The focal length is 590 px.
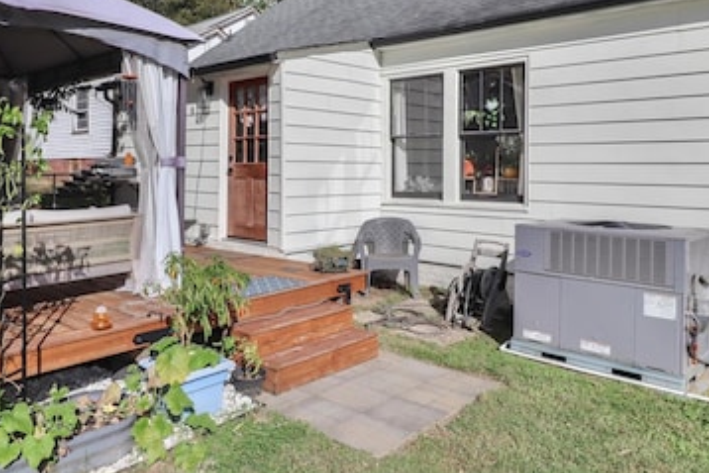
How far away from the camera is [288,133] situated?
21.7ft

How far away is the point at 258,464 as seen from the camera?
3125 millimetres

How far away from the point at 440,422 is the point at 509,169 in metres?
3.86

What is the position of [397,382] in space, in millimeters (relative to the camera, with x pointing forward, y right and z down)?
(4422, 266, 1032)

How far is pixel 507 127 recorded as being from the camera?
22.4 ft

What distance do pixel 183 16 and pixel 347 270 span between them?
2226 cm

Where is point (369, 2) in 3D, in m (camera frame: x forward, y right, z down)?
(8.41, 0.19, -3.37)

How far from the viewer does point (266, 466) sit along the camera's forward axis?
3.11 m

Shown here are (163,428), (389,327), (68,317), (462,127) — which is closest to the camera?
(163,428)

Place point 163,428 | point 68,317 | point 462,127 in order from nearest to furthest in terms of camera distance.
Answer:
point 163,428 → point 68,317 → point 462,127

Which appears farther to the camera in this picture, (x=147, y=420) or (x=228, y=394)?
(x=228, y=394)

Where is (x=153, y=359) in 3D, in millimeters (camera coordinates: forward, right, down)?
(3533, -1248, 760)

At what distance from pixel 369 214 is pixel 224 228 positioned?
187cm

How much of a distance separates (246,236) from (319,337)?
2.82 m

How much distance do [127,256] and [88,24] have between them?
1.76 m

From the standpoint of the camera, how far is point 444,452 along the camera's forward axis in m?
3.44

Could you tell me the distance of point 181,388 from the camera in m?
3.28

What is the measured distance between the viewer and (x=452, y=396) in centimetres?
425

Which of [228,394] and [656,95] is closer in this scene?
[228,394]

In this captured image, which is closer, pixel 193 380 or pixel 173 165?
pixel 193 380

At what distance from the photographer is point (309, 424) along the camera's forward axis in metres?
3.65

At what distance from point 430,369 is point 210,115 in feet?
14.8

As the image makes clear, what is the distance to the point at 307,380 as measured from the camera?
4303 millimetres
